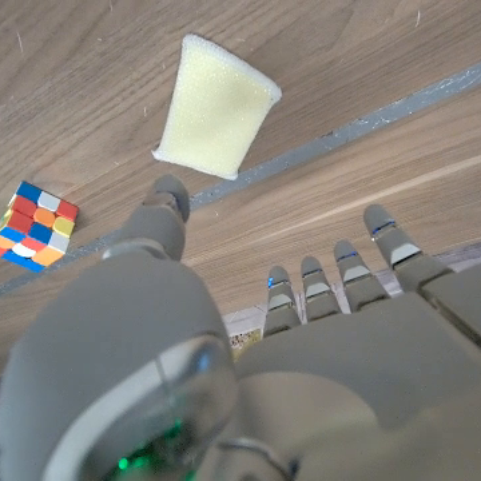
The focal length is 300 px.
the cube at (28, 235) vs the pale yellow sponge nearer: The pale yellow sponge.
the pale yellow sponge grasp width: 7.3 cm.
